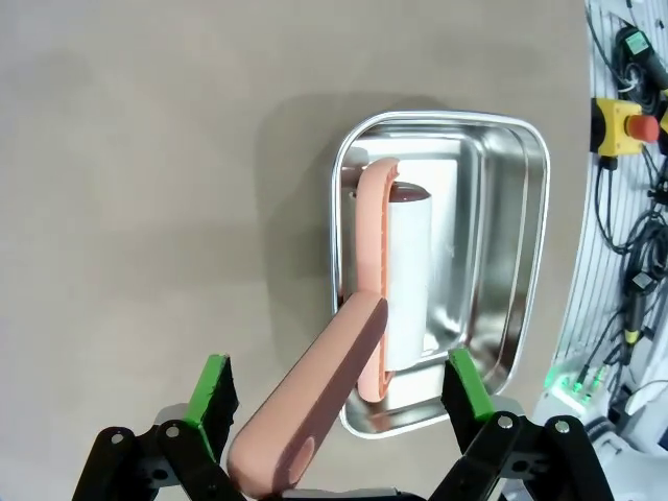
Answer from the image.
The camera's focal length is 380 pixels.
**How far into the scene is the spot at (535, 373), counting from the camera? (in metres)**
0.332

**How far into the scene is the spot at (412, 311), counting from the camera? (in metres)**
0.198

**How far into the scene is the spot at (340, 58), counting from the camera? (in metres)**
0.193

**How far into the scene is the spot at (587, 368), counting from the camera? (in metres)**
0.539

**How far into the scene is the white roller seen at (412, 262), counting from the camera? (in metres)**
0.187

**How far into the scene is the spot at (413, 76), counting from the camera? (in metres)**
0.206

